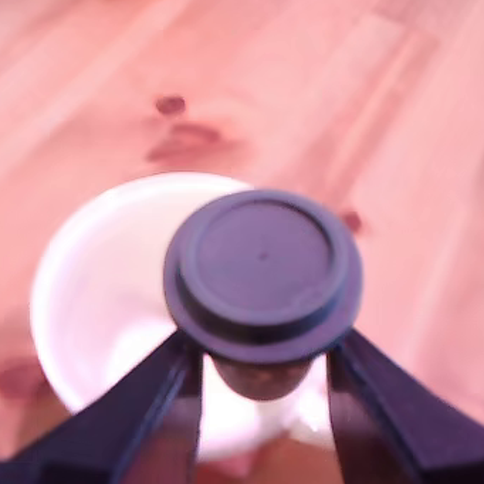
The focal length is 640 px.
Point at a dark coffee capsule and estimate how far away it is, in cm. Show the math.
Location: (261, 270)
Endpoints: (162, 278), (362, 278)
Apparent span = 362 - 162 = 200 px
Physical span ≈ 3.3 cm
Distance = focal length * physical span / apparent span = 640 * 3.3 / 200 = 10.6 cm
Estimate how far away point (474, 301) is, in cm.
27.0
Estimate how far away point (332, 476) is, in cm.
22.4
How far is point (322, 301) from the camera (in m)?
0.096
